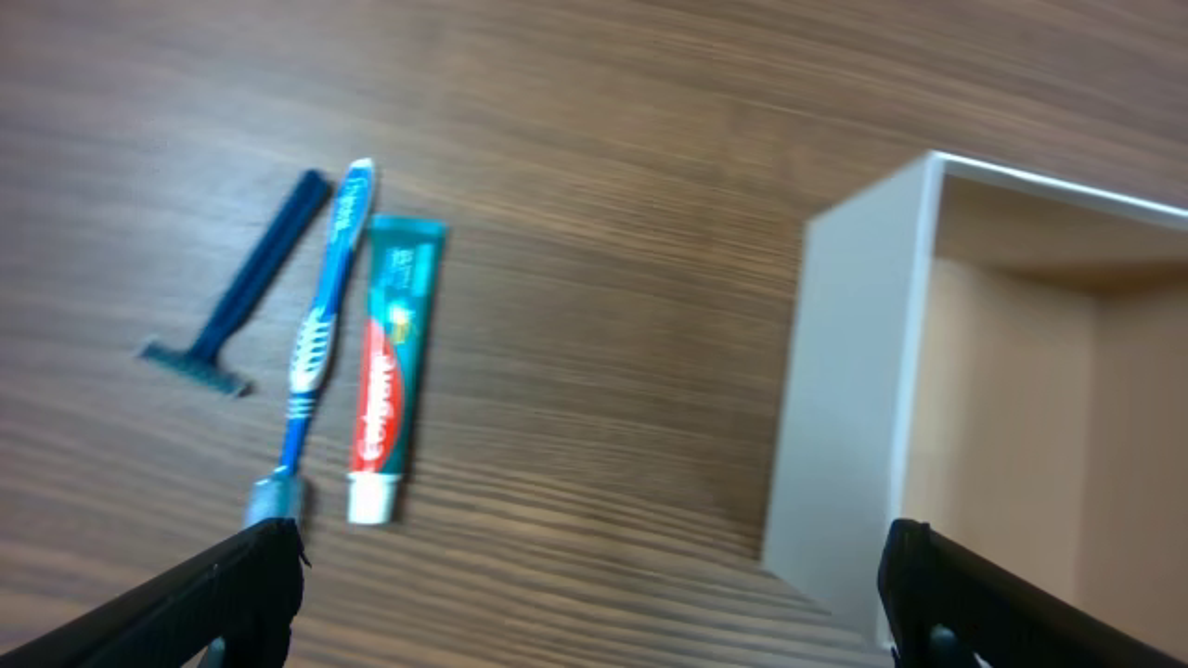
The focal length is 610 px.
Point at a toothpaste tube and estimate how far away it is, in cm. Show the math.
Pixel: (405, 240)
Endpoints: (371, 522), (409, 219)
Span in pixels = √((409 − 371)² + (522 − 219)²) = 305 px
True span ≈ 14.2 cm
Distance from the camera = focal length × true span ÷ span in pixels = 610 × 14.2 ÷ 305 = 28.4 cm
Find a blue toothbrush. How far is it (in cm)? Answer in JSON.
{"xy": [279, 490], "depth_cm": 26.8}
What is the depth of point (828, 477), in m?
0.259
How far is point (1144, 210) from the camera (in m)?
0.242
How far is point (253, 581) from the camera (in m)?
0.082
